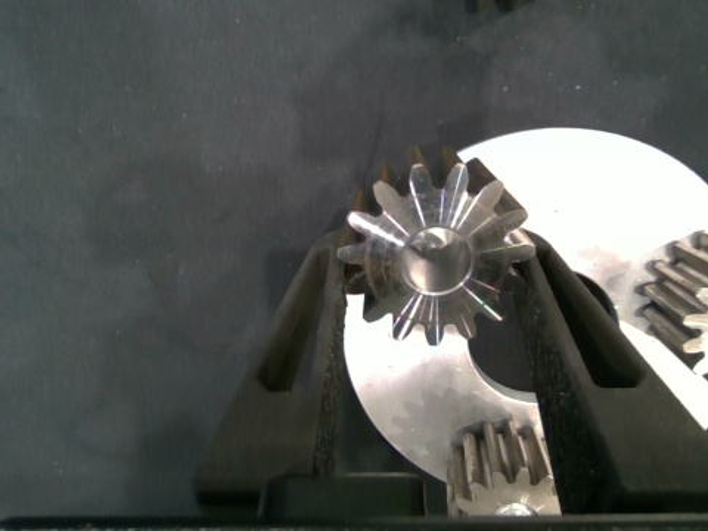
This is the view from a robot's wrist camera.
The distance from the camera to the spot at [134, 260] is 18 cm.
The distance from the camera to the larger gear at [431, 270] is 10 cm.
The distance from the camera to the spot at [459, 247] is 10 cm.
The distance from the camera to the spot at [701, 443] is 6 cm.
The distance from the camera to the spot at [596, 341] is 8 cm.
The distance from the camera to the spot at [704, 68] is 13 cm.
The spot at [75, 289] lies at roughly 19 cm from the camera.
